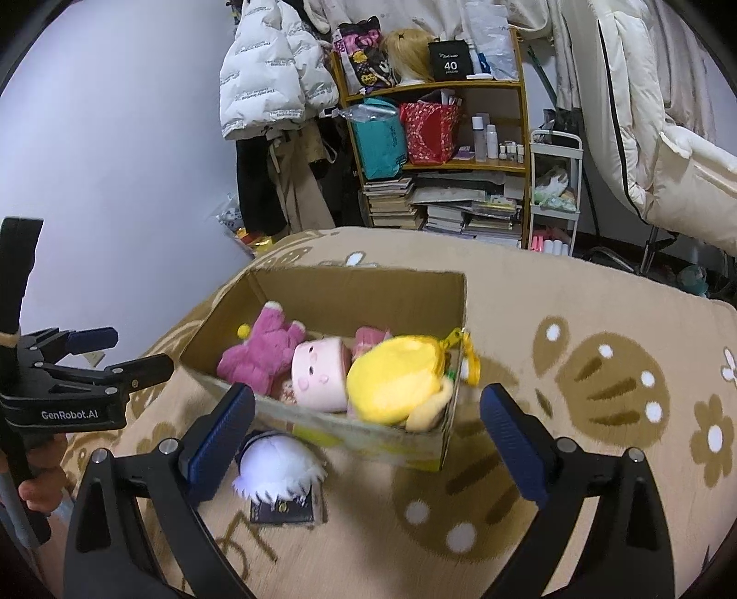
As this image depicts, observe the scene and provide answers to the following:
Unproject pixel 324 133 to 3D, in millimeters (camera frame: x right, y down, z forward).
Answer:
(-192, -760, 1080)

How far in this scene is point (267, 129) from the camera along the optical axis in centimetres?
84.0

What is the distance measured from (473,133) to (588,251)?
2.370 ft

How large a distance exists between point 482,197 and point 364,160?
0.490 m

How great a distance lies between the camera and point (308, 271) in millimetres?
286

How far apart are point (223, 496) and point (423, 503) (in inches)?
7.89

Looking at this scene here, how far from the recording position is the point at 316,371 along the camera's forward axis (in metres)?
0.260

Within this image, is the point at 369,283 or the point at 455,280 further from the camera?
the point at 369,283

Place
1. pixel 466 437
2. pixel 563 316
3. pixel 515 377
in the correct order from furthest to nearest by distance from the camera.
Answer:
pixel 563 316, pixel 515 377, pixel 466 437

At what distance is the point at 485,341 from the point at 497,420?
0.789ft

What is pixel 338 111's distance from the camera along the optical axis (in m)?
0.884

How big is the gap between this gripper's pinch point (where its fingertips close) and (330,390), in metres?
0.135

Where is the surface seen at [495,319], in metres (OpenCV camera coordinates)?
(0.161, 0.017, 0.335)

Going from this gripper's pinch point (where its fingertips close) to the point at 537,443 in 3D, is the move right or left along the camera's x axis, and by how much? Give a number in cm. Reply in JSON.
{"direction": "right", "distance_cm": 4.9}

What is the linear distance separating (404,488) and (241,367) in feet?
0.628

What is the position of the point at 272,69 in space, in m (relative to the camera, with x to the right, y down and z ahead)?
(-0.312, -0.775, 0.653)

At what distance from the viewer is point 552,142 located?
68.4 cm

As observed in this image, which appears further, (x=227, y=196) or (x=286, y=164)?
(x=227, y=196)

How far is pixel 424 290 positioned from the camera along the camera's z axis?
0.256m

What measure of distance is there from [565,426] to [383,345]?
0.199 metres

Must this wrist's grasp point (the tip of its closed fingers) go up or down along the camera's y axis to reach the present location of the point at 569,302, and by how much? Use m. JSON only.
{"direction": "up", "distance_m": 0.040}

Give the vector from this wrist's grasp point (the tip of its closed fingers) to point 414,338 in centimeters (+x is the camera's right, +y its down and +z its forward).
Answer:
(3.6, -1.1, 9.3)

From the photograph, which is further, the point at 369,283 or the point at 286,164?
the point at 286,164

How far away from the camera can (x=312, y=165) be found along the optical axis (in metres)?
1.105

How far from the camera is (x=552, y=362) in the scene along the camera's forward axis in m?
0.263

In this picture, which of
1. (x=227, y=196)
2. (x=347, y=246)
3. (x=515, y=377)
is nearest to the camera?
(x=515, y=377)

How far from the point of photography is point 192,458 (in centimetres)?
6.0
